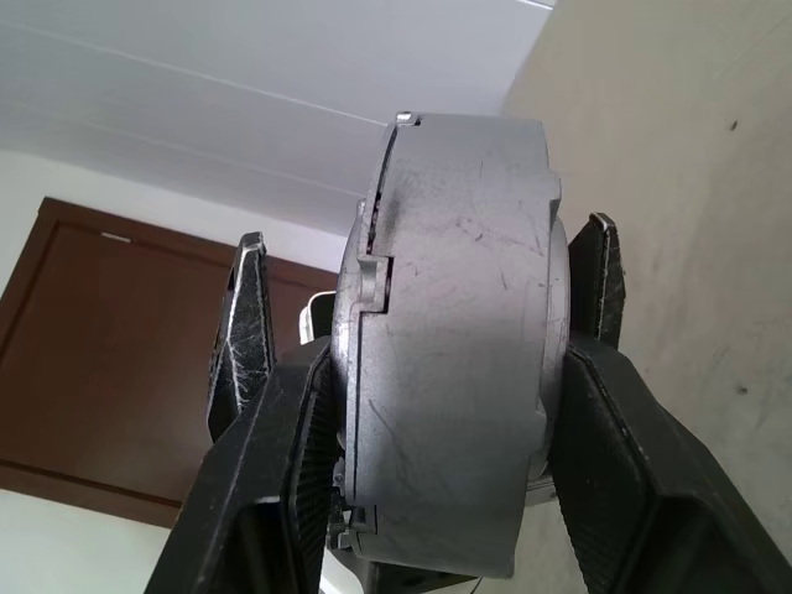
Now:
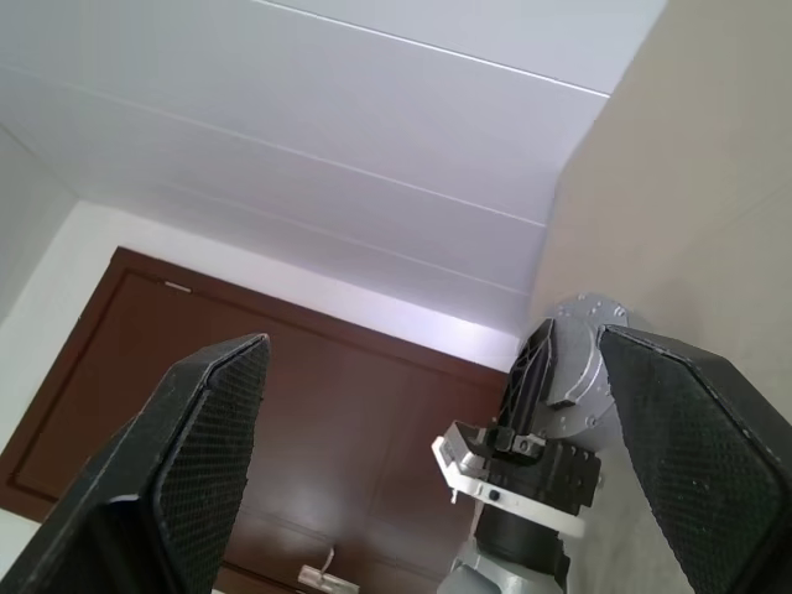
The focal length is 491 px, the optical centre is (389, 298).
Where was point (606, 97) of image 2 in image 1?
[549, 10]
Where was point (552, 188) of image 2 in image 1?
[498, 112]
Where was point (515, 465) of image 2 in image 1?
moved
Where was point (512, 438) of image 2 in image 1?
moved
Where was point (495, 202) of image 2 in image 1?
hidden
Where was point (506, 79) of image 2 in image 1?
out of view
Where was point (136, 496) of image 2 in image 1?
on the gripper
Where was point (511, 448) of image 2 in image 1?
moved
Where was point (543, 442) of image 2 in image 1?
moved
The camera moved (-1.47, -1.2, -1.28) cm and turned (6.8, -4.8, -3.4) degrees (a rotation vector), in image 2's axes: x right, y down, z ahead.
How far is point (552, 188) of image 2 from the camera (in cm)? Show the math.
In image 1: (498, 112)
Lens distortion: small
With the camera's turn undone = (498, 112) rotated by (-6.8, 4.8, 3.4) degrees = (546, 180)
Shift in y = 180 - 188 = -8 px, too small to triangulate
Estimated depth ≈ 87.3 cm
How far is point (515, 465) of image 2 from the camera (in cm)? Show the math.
In image 1: it moved, so can't triangulate
Estimated depth ≈ 25.9 cm
